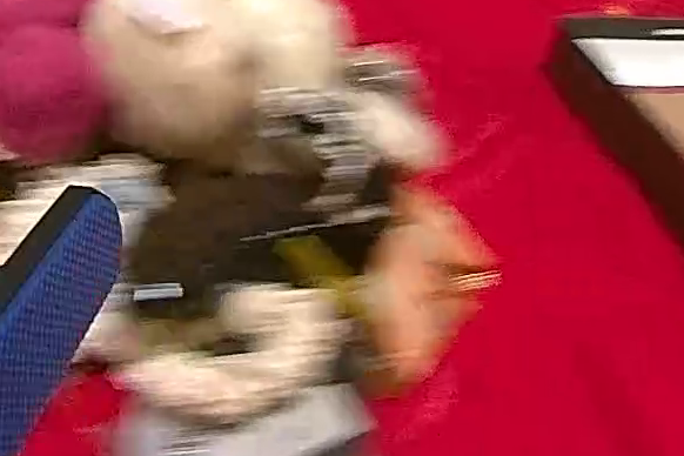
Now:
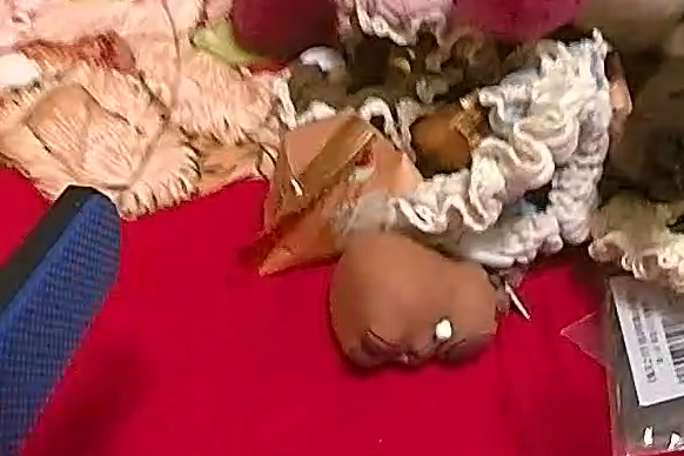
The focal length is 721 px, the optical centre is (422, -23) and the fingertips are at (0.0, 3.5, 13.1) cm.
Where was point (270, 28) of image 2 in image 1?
out of view
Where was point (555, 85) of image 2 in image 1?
[27, 205]
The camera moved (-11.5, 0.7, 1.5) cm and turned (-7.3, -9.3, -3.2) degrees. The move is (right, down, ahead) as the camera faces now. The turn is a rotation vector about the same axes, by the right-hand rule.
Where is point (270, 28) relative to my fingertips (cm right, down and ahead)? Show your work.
Same point in image 1: out of view, so can't triangulate
Depth ≈ 26.9 cm
Right of the camera = (x - centre x) * depth / focal length = (270 - 422) * 26.9 / 721 = -5.7 cm
Down from the camera = (y - centre y) * depth / focal length = (28 - (-23)) * 26.9 / 721 = 1.9 cm
From the fingertips = (right, down, depth) - fingertips = (-5.7, 1.9, 26.9) - (0.0, 3.5, 13.1) = (-5.7, -1.6, 13.8) cm
Between the fingers? no
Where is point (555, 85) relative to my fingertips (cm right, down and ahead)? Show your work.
Same point in image 1: (27, 205)
Lens distortion: too large to triangulate
Depth ≈ 17.7 cm
Right of the camera = (x - centre x) * depth / focal length = (555 - 422) * 17.7 / 721 = 3.3 cm
Down from the camera = (y - centre y) * depth / focal length = (85 - (-23)) * 17.7 / 721 = 2.7 cm
From the fingertips = (right, down, depth) - fingertips = (3.3, 2.7, 17.7) - (0.0, 3.5, 13.1) = (3.3, -0.8, 4.6) cm
Between the fingers? no
